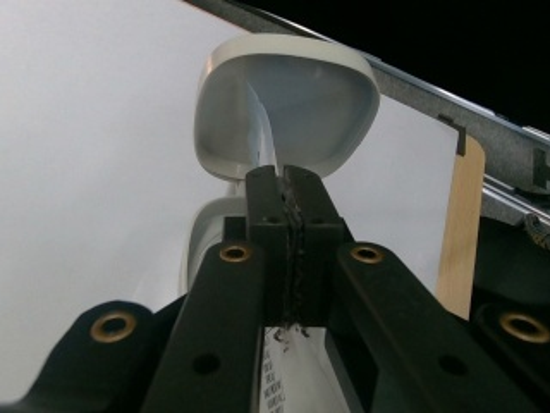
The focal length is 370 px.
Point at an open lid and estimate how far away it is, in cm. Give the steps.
Pixel: (286, 104)
Endpoints: (196, 106), (377, 106)
Size in pixels = 377 − 196 = 181 px
Real size ≈ 7.3 cm
Distance from the camera = focal length × real size / size in pixels = 370 × 7.3 / 181 = 14.9 cm
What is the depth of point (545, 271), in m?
0.36
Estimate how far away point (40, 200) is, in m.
0.27
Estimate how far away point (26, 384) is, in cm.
21.7
